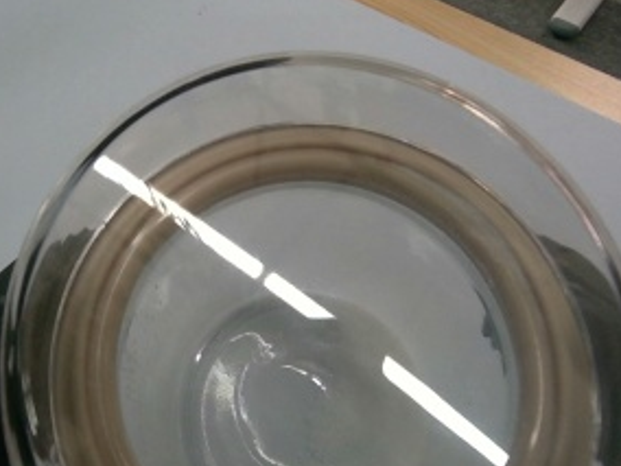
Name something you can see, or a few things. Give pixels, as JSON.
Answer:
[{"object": "glass jar", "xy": [320, 292]}]

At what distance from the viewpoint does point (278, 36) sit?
0.232m

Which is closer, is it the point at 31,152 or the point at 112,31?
the point at 31,152

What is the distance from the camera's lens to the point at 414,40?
234mm

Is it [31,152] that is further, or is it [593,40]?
[593,40]

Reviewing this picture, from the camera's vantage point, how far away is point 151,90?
0.696 ft

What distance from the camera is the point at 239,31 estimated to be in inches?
9.15

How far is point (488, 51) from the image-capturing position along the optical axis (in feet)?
0.829

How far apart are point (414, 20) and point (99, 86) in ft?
0.554

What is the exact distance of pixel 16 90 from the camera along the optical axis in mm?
208

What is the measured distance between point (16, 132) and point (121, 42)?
0.068 metres

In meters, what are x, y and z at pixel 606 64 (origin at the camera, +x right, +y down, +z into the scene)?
(0.673, -0.387, 1.157)

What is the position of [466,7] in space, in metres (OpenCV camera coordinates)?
(0.388, -0.565, 1.225)

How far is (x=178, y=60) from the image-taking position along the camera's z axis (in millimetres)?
222

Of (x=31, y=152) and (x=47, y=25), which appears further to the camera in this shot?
(x=47, y=25)

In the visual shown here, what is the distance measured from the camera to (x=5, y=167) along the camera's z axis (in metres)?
0.189

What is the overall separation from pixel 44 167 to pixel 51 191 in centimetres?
1.4

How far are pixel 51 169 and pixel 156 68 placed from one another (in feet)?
0.226
